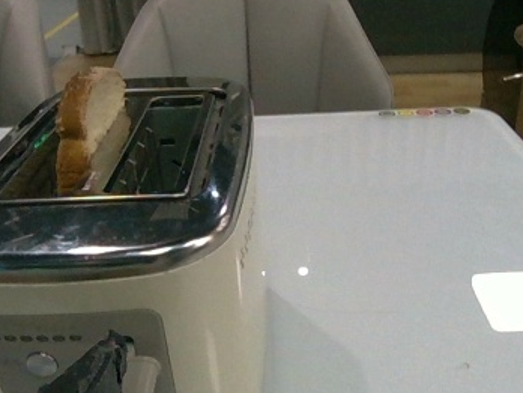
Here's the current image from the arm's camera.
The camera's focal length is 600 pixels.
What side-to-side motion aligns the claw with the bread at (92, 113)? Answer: To line the gripper up with the bread at (92, 113), it needs to move 12.4 centimetres left.
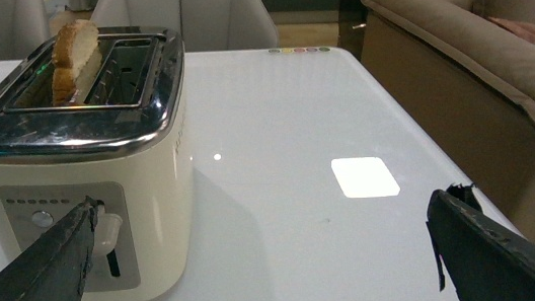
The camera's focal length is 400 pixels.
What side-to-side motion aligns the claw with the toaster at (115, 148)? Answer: To line the gripper up with the toaster at (115, 148), it needs to move 7.1 centimetres left.
